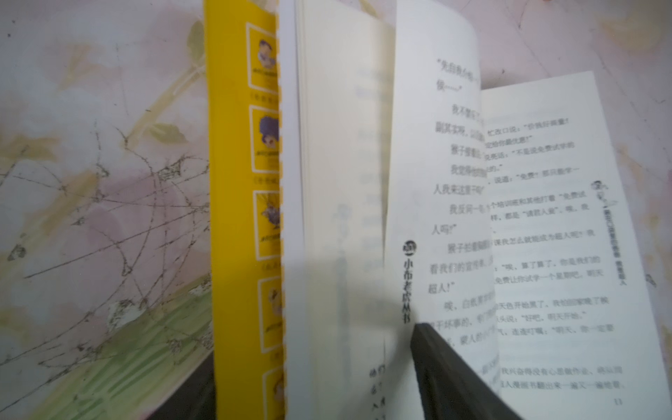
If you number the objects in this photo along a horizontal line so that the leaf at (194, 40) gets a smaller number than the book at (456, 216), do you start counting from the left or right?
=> left
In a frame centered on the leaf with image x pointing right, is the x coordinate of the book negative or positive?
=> positive
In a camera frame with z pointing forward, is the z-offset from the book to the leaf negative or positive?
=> positive
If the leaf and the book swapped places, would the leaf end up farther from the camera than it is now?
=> no
